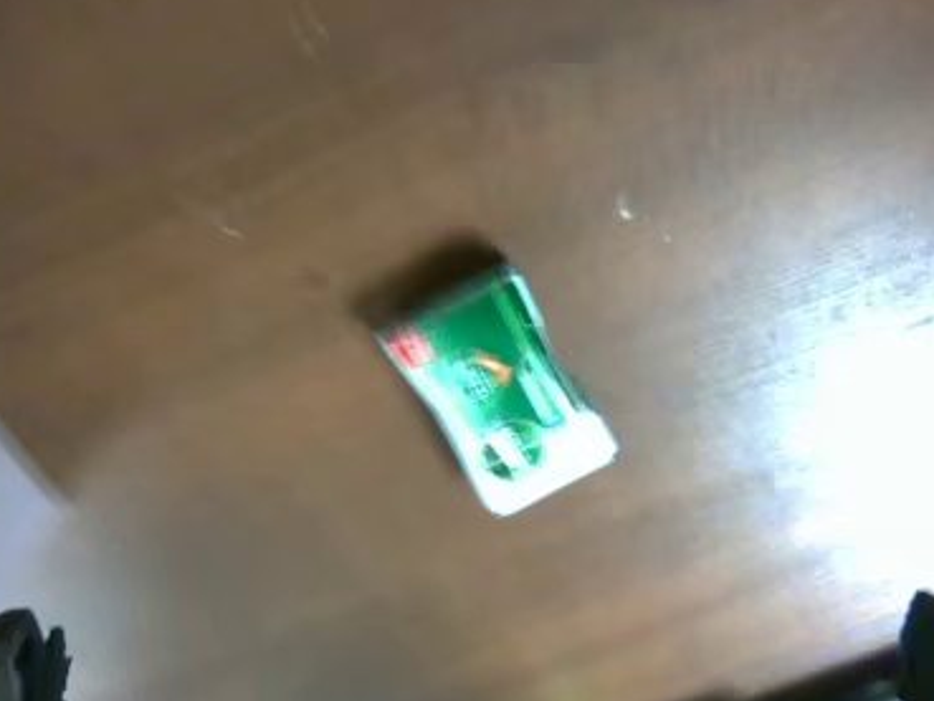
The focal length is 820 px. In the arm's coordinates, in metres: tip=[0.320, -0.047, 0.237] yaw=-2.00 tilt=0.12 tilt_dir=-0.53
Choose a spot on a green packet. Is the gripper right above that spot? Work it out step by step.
Green packet: at (469, 347)
Where the gripper would land: (440, 261)
Offset right in the picture: about 0.010 m
Offset up in the picture: about -0.027 m
Picture right, in the arm's axes = (cos(yaw), sin(yaw)) = (cos(-2.00), sin(-2.00)) = (-0.416, -0.909)
Picture up, in the arm's axes = (-sin(yaw), cos(yaw)) = (0.909, -0.416)
Move = offset right * picture right + offset up * picture up = 0.010 * (-0.416, -0.909) + (-0.027) * (0.909, -0.416) = (-0.029, 0.002) m
Target = tip + move = (0.320, -0.047) + (-0.029, 0.002) = (0.291, -0.045) m
Length of the move = sqrt((-0.029)^2 + 0.002^2) = 0.029 m
Lined up (within 0.02 m)? 0.029 >= 0.02, so no
